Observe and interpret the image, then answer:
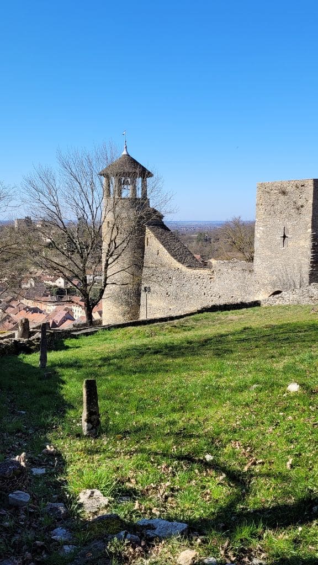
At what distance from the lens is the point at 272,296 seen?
18.8 metres

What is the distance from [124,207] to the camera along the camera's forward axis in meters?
22.3

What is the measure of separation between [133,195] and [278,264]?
28.2 ft

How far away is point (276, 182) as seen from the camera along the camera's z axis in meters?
19.0

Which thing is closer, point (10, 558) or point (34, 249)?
point (10, 558)

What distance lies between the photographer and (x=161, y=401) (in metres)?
6.41

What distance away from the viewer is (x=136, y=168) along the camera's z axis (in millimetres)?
22078

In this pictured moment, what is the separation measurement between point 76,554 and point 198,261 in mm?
22521

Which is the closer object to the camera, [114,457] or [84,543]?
[84,543]

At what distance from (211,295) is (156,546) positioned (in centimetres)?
1989

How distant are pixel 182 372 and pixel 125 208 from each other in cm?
1574

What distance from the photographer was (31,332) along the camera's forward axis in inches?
660

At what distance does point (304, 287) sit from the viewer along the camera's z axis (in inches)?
711

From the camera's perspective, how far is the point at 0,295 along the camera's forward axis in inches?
995

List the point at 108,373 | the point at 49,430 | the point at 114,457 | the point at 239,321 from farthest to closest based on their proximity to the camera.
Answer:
1. the point at 239,321
2. the point at 108,373
3. the point at 49,430
4. the point at 114,457

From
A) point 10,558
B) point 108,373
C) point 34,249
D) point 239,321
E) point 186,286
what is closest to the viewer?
point 10,558

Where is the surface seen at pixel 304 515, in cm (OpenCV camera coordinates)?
(129, 207, 365)

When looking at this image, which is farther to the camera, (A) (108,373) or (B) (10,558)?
(A) (108,373)

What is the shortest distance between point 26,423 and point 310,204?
15.6m

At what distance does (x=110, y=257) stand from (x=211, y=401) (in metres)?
16.4

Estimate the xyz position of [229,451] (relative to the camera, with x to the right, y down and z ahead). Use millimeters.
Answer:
(821, 1953, 4766)

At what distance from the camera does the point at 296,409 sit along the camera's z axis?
5.43 metres

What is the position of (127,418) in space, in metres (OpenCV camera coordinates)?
(-0.46, 1.96, 5.94)
